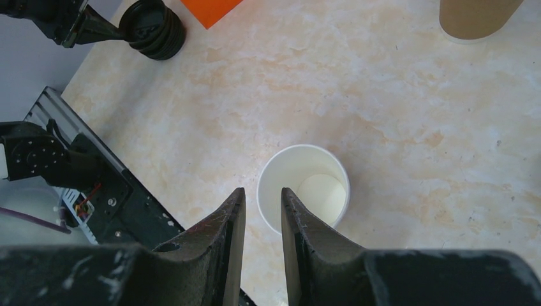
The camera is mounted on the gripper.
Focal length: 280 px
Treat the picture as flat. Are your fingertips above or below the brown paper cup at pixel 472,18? Below.
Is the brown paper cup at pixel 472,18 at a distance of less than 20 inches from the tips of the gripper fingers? Yes.
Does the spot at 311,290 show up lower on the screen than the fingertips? Yes.
